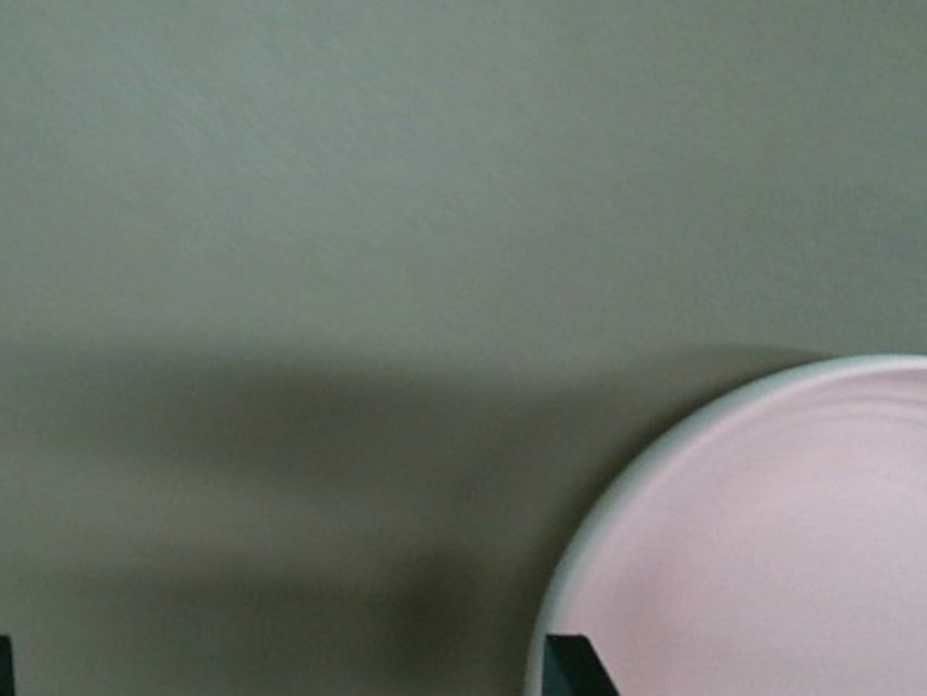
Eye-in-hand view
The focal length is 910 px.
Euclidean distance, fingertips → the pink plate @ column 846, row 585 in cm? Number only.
19.6
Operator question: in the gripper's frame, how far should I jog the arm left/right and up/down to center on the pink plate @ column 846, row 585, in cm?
16.3 to the right, 2.9 down
